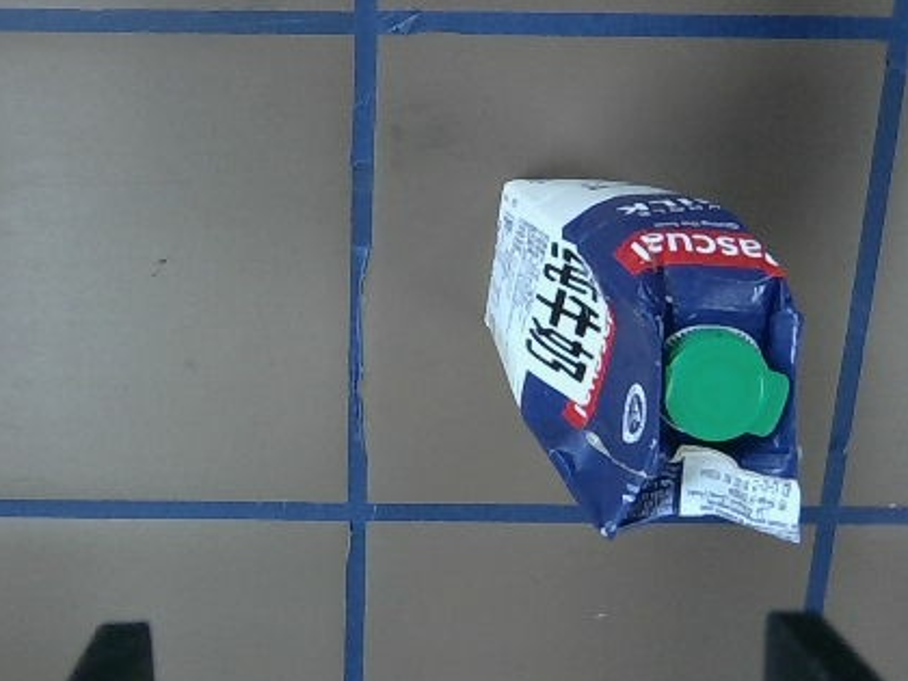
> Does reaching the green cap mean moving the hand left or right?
right
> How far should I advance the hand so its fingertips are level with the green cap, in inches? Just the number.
5.0
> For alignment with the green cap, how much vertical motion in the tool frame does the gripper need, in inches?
0.5 up
